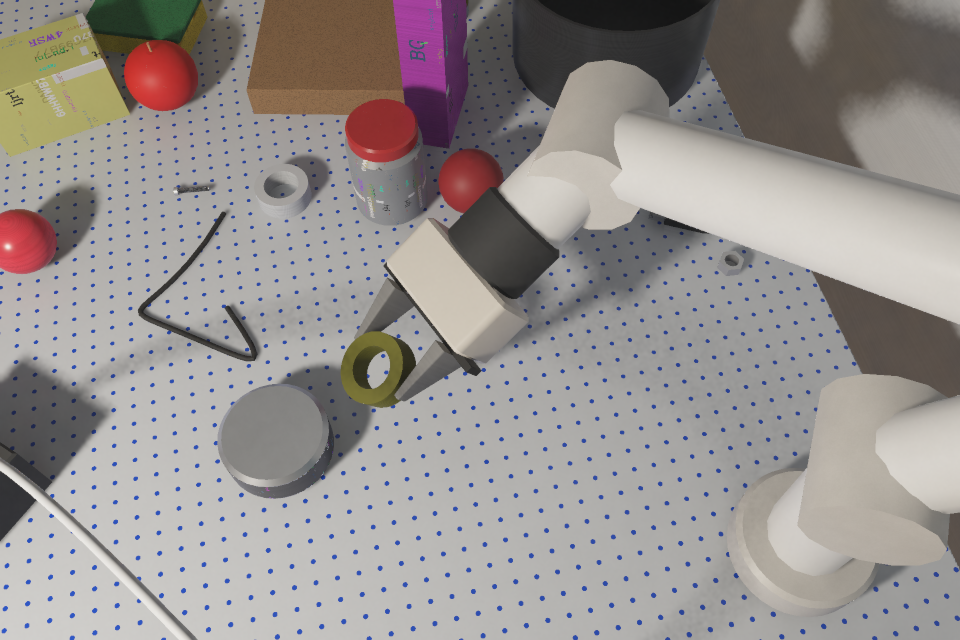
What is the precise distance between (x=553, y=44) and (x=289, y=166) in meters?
0.269

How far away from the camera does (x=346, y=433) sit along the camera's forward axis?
70.8cm

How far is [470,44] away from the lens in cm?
92.9

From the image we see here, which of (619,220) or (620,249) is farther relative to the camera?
(620,249)

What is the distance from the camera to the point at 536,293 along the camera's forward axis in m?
0.773

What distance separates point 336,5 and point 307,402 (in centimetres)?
45.1

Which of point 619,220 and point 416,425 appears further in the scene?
point 416,425

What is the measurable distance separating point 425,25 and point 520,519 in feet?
1.335

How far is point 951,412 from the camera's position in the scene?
45.3cm

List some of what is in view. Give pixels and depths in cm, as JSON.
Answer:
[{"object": "nut", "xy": [734, 259], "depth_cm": 78.4}, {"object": "box", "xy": [324, 57], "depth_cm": 87.3}]

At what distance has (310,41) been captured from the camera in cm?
88.5

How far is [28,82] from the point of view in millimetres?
803

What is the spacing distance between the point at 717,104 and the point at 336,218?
0.396m

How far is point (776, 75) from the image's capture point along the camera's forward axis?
1.121 meters

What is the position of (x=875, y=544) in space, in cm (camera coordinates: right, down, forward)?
(22.6, 12.8, 50.4)

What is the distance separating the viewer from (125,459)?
698mm

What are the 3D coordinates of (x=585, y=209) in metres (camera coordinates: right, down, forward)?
(0.071, -0.075, 0.595)
